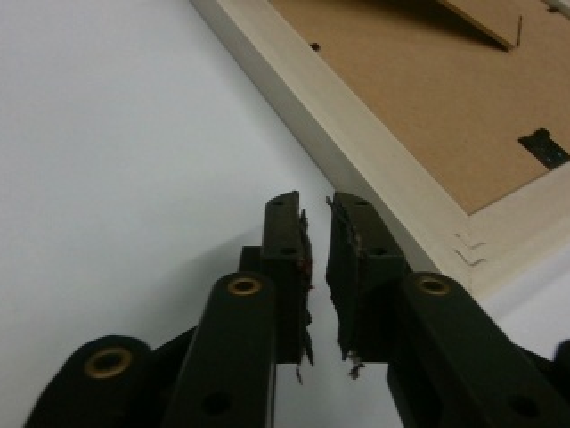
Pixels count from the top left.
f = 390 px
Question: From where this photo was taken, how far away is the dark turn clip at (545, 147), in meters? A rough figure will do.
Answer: 0.16 meters.

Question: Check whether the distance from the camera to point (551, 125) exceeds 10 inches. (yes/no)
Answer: No.

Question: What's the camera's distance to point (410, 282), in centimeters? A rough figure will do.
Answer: 7 centimeters.

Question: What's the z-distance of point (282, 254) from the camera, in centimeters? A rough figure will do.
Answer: 8 centimeters.

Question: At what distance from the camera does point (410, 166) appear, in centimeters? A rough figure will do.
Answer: 14 centimeters.

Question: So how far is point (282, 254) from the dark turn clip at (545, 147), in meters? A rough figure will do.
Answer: 0.14 meters.

